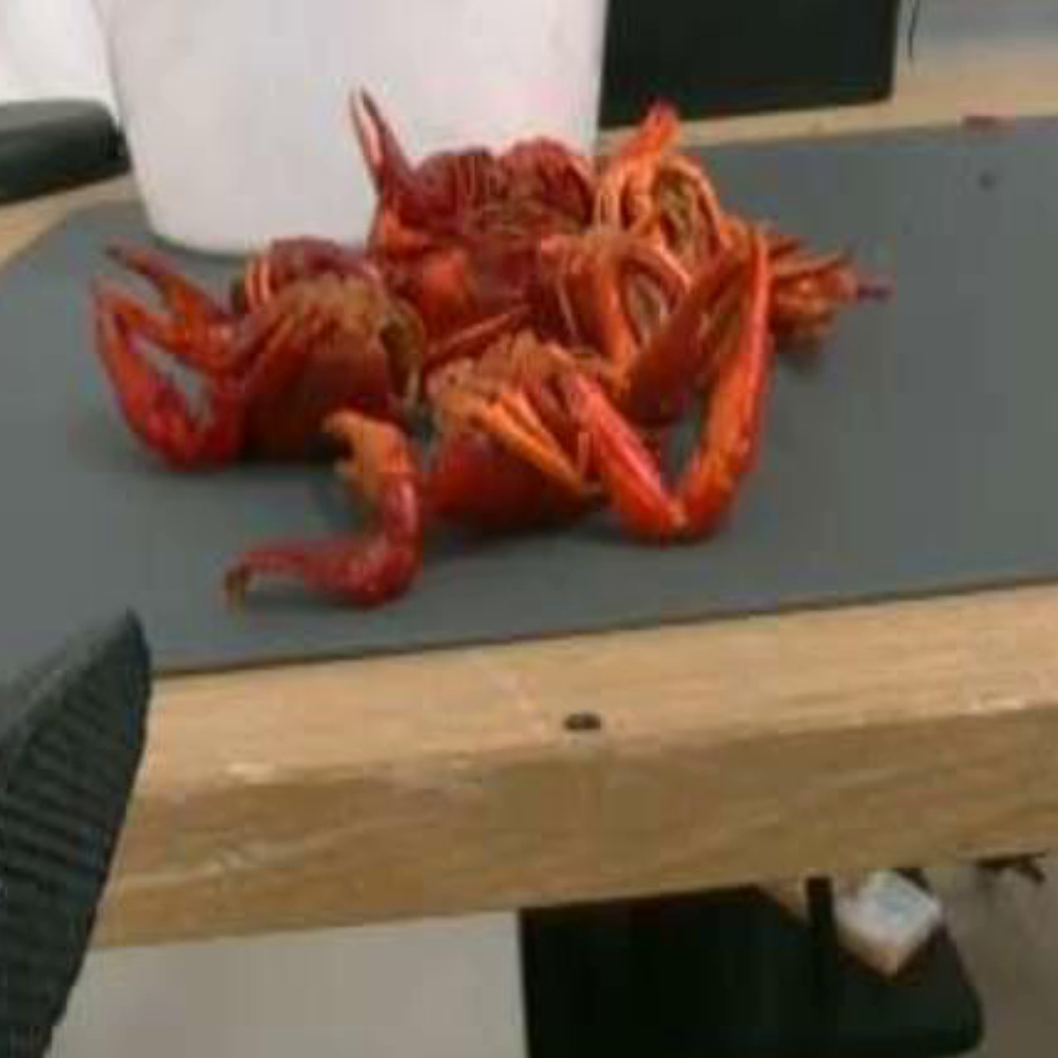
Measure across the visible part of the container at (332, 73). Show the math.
Actual span ~ 18.3 cm
Opposite edges: (117, 94), (601, 47)
Span in the image = sqrt((601 - 117)**2 + (94 - 47)**2) = 486 px
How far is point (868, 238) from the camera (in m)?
0.411
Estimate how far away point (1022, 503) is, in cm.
22.9
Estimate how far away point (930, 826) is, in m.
0.184
